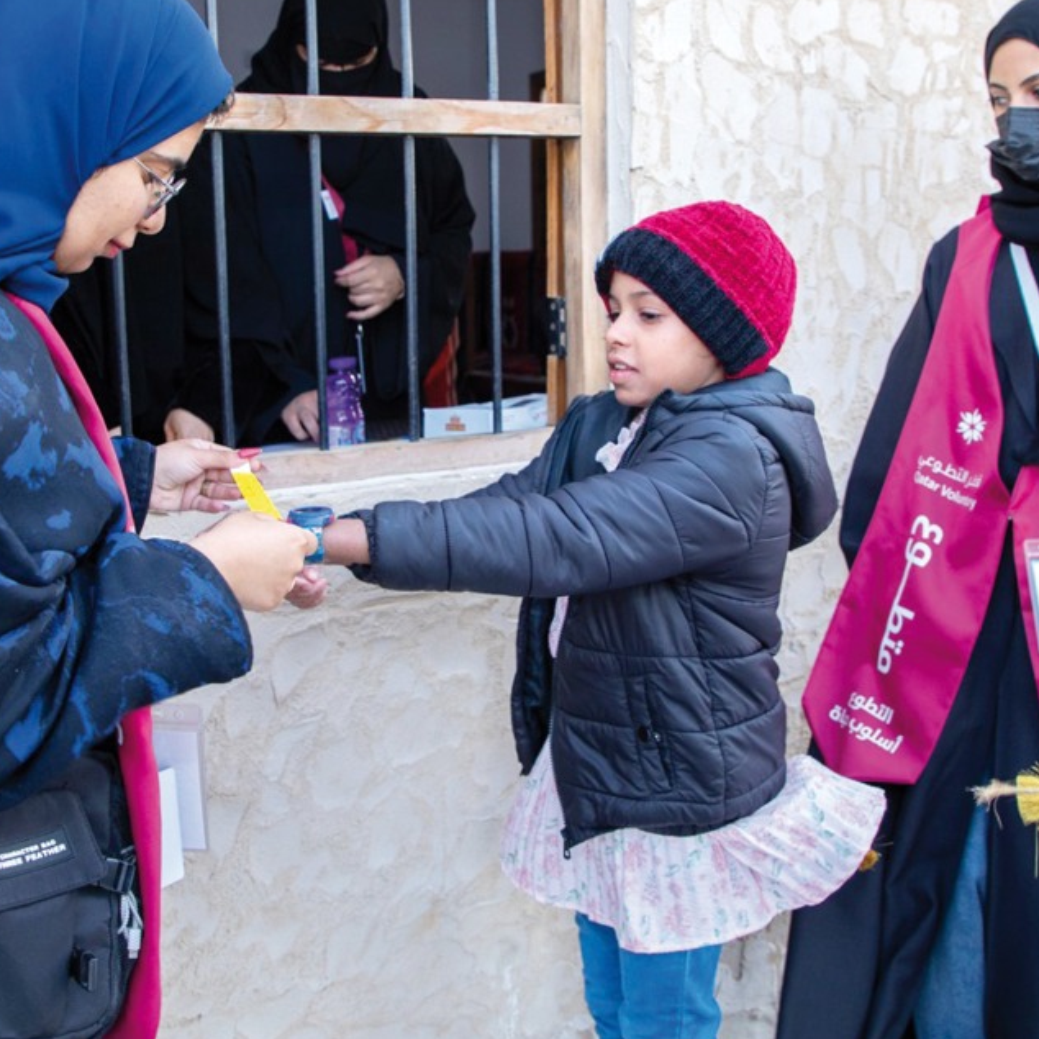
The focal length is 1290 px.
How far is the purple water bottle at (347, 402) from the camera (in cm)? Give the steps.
Endpoints: (344, 356), (344, 447)
Real size ≈ 19.2 cm
Size in pixels = 447 - 356 = 91 px
Depth = focal length × real size / size in pixels = 1290 × 19.2 / 91 = 272.2 cm
